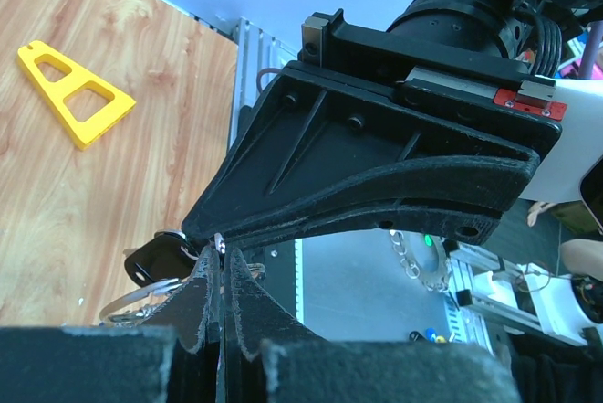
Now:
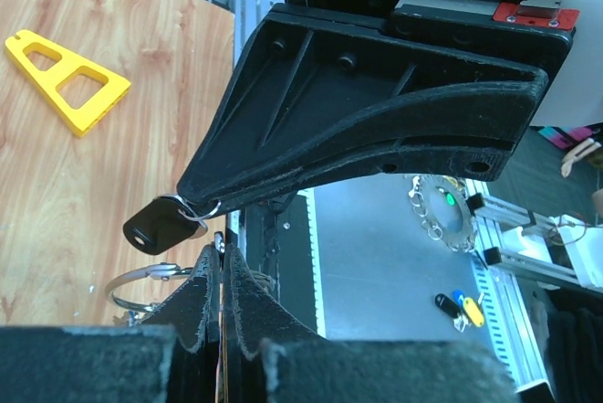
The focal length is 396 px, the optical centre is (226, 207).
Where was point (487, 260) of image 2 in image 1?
[459, 302]
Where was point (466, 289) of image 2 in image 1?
[438, 328]
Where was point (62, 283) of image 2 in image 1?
[52, 293]
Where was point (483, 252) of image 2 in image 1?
[455, 293]
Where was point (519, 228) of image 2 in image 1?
[489, 272]
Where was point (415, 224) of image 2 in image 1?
[394, 261]
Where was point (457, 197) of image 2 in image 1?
[434, 239]
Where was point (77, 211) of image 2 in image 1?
[73, 222]
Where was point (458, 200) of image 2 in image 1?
[435, 241]
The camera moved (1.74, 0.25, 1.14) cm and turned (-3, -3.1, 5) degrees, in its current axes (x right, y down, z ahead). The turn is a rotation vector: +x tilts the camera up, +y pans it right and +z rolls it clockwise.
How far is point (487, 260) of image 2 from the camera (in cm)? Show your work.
Match in image 1: (459, 302)
Lens distortion: small
Corrected for the turn = (459, 302) rotated by (3, 3.1, -5) degrees = (493, 261)
Parallax in x = 493 - 487 = 6 px, too small to triangulate
Depth by eye ≈ 68.9 cm
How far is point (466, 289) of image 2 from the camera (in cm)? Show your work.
Match in image 1: (438, 328)
Lens distortion: small
Corrected for the turn = (438, 328) rotated by (3, 3.1, -5) degrees = (472, 289)
Parallax in x = 472 - 466 = 6 px, too small to triangulate
Depth by eye ≈ 63.4 cm
